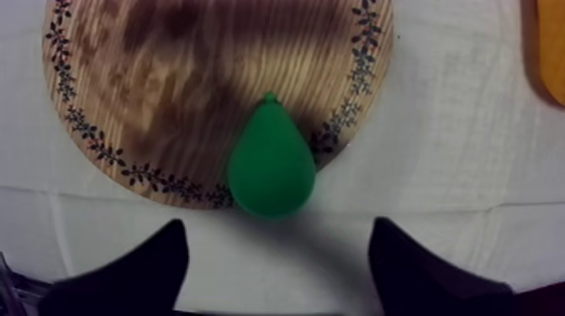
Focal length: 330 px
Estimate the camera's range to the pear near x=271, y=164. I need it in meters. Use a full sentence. The pear near x=271, y=164 lies at roughly 0.203m from the camera.
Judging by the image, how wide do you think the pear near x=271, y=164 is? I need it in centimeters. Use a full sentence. A gripper closing on the pear near x=271, y=164 needs an opening of about 5.9cm.
